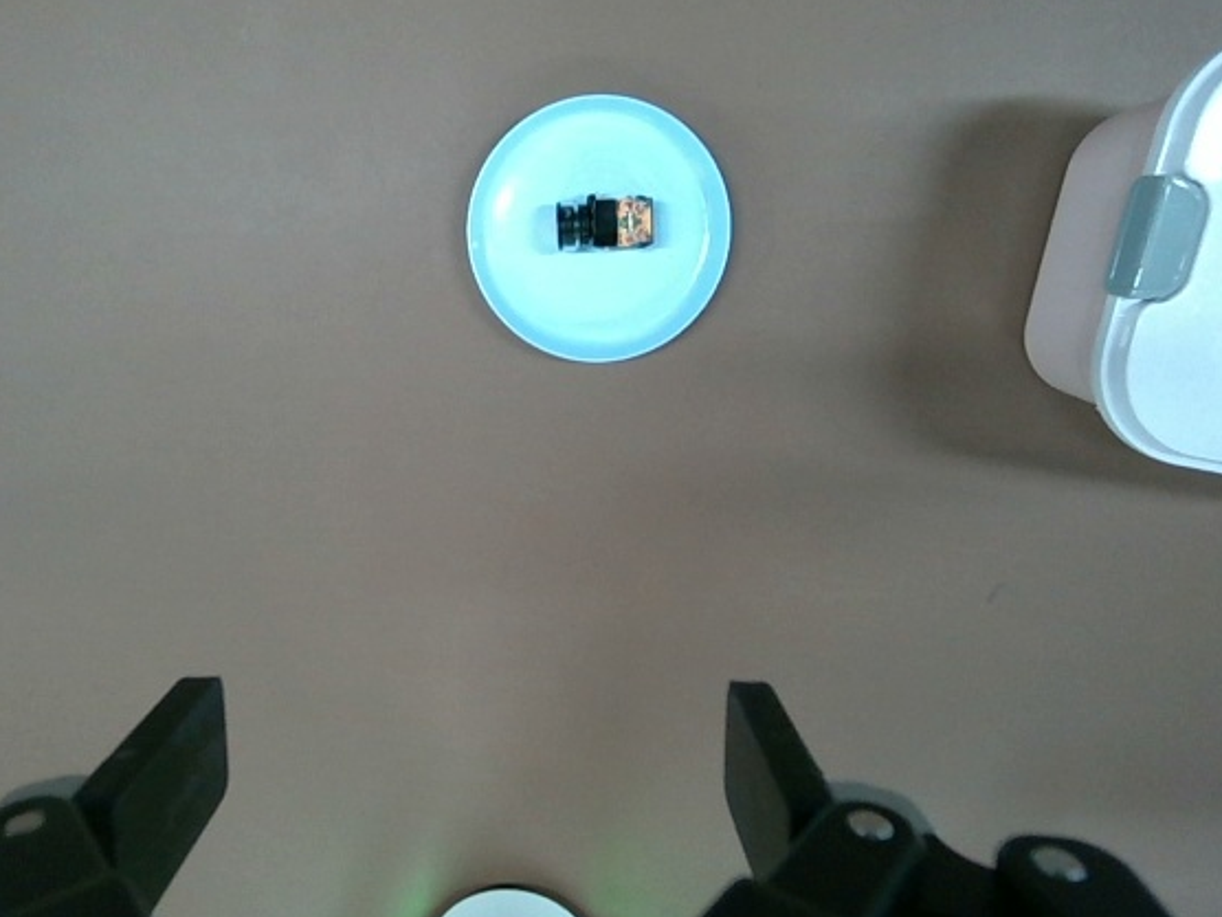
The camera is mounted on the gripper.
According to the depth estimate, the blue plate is 62.2 cm from the camera.
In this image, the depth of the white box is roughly 46.5 cm.
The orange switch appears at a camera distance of 58.6 cm.
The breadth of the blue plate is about 18.7 cm.
